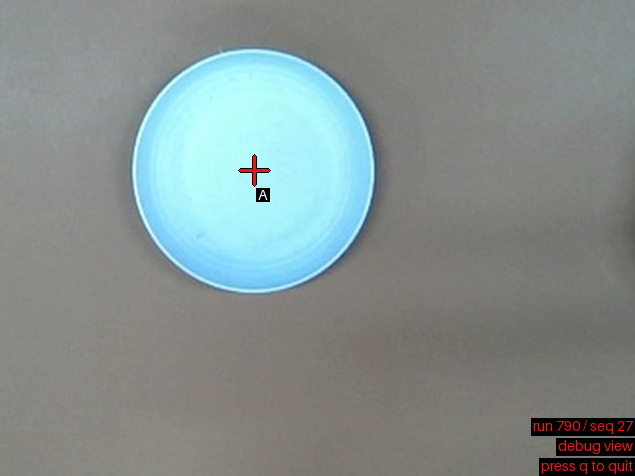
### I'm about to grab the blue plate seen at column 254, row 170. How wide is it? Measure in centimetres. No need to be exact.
20 centimetres

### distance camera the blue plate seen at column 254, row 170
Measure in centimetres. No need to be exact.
62 centimetres

